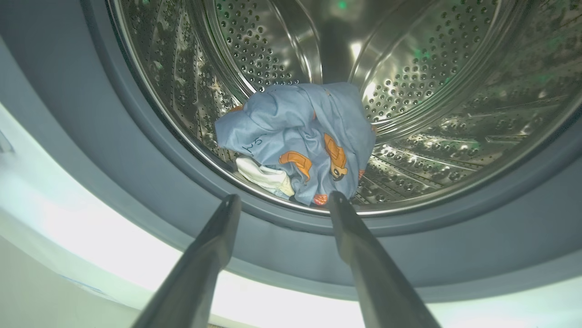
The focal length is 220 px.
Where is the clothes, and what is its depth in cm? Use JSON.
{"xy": [295, 137], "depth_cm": 20.1}
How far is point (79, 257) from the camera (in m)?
0.157
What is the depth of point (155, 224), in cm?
13.7
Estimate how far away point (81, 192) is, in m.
0.112
